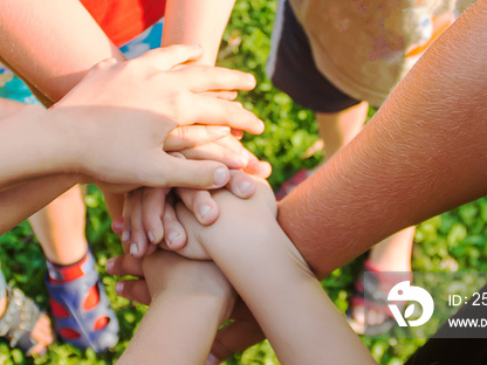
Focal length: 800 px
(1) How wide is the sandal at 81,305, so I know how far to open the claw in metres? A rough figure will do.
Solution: 0.1 m.
